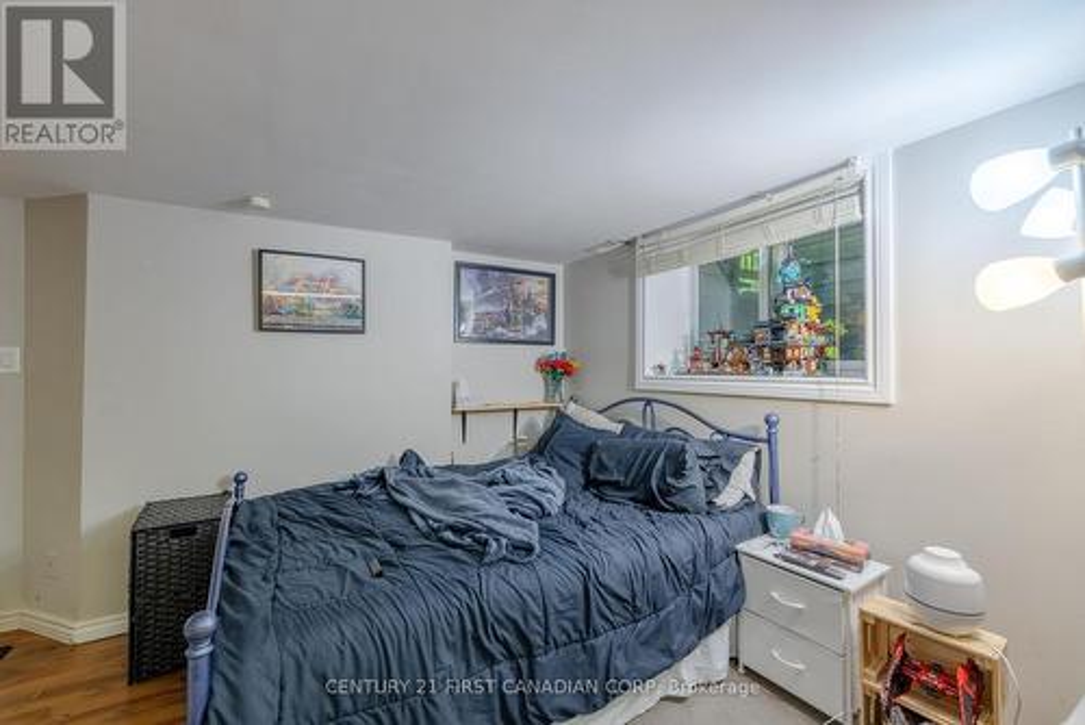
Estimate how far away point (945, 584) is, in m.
1.492
